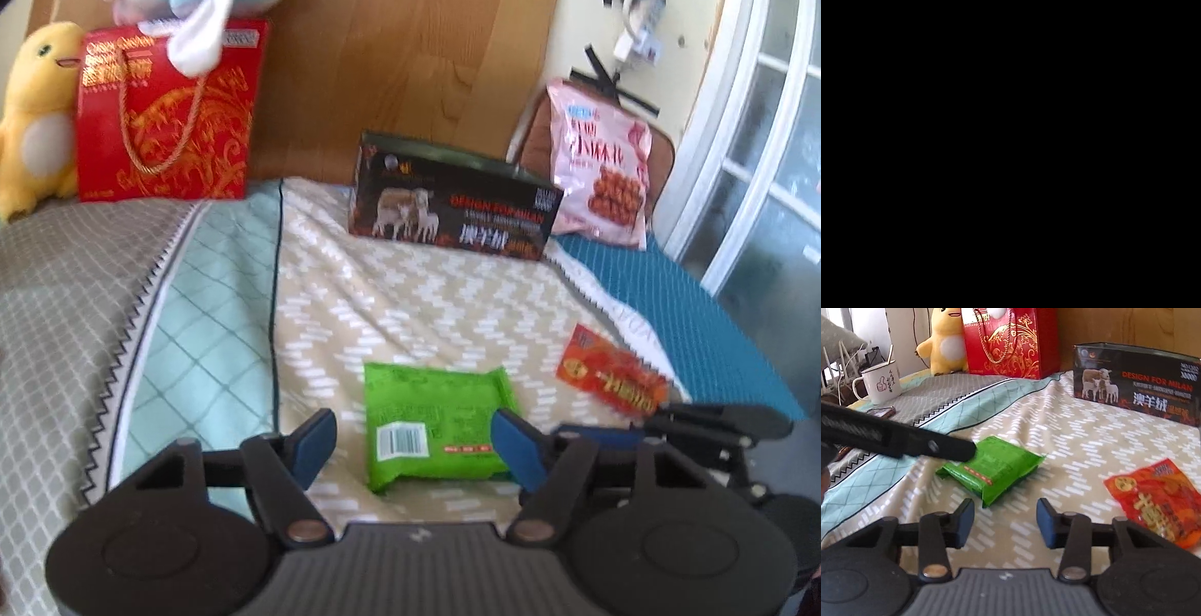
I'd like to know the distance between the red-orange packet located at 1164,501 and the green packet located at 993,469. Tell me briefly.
Just about 13.5 cm.
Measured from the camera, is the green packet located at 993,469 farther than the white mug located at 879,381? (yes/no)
No.
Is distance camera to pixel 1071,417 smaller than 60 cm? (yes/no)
Yes.
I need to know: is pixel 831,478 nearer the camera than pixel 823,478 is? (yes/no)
No.
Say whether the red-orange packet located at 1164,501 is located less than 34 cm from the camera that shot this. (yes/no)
Yes.
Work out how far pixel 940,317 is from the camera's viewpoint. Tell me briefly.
The depth is 49.8 cm.
